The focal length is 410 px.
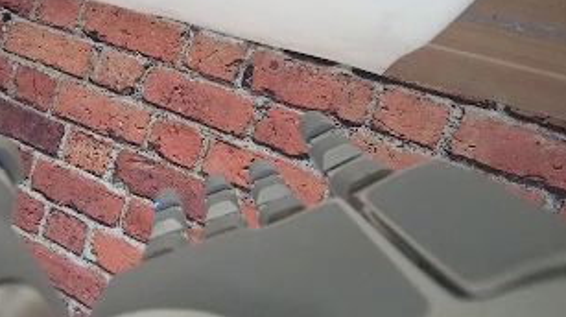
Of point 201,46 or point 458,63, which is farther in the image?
point 201,46

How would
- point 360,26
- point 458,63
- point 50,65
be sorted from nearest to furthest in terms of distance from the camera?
point 360,26
point 458,63
point 50,65

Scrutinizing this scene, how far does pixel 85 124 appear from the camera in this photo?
63.9cm

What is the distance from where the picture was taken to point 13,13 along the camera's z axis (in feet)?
2.062

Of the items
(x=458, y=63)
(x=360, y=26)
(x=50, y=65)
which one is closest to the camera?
(x=360, y=26)

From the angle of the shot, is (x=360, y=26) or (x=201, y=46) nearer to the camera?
(x=360, y=26)

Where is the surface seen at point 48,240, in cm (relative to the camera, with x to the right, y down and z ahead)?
(-40.6, 13.7, 64.8)

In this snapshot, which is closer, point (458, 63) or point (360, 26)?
point (360, 26)

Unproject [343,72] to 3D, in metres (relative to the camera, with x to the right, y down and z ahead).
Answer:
(0.079, -0.115, 0.639)

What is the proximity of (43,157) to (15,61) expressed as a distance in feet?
0.565

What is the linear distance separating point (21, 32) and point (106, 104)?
211 mm

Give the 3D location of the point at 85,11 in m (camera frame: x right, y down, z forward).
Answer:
(-0.332, -0.232, 0.629)

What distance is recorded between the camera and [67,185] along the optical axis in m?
0.644

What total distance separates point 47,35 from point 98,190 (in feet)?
0.891

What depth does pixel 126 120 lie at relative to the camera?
0.639 meters

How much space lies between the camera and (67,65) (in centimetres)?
63.4

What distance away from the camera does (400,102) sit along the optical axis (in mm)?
644

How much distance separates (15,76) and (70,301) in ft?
1.262

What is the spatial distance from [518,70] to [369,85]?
191 millimetres

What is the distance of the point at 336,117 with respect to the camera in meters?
0.647

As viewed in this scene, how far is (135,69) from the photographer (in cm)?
63.5

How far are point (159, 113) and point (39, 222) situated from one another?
28.6 cm

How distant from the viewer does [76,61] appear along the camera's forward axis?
63.3 cm
